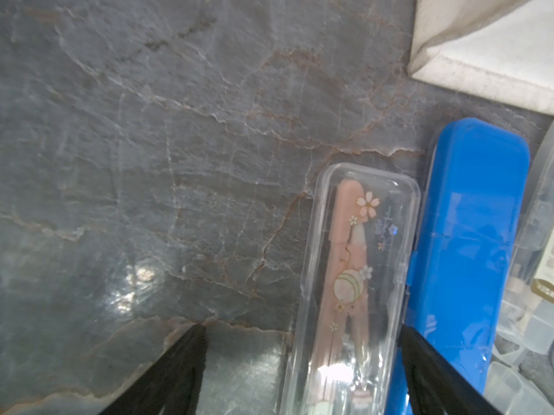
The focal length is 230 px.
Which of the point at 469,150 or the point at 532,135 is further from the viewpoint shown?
the point at 532,135

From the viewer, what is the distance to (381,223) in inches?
4.06

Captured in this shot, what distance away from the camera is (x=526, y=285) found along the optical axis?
107 mm

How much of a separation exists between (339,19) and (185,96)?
7.3 cm

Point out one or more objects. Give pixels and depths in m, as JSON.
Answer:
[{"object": "blue case", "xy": [466, 244], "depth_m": 0.098}]

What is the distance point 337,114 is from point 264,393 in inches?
4.84

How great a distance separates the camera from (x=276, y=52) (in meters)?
0.097

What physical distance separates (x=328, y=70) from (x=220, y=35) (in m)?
0.046

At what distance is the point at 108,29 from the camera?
0.089 meters

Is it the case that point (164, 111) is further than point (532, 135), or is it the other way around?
point (532, 135)

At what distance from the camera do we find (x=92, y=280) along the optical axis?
0.095 m

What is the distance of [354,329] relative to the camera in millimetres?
102

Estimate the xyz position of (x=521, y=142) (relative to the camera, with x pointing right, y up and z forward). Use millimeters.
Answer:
(115, 29, 97)

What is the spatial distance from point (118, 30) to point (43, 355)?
114 millimetres

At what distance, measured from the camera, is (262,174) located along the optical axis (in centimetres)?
10.0

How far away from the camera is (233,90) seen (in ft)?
0.316

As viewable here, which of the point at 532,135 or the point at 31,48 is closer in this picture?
the point at 31,48

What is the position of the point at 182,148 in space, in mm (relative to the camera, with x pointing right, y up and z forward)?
(-36, 22, 96)
